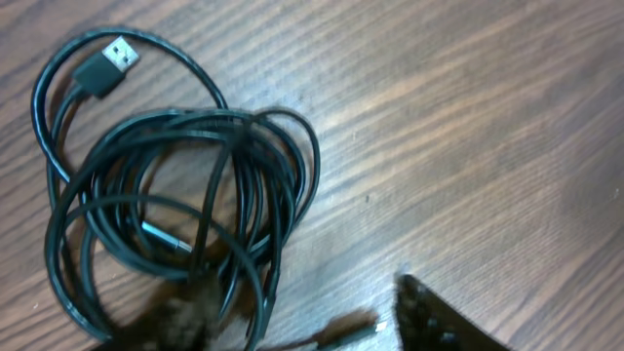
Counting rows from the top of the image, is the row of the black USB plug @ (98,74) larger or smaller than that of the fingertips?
Smaller.
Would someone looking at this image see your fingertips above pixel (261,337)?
Yes.
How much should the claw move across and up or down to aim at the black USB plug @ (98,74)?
Left by 10.7 cm, then up by 4.9 cm.
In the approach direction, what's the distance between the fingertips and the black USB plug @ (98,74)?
9.3 cm.
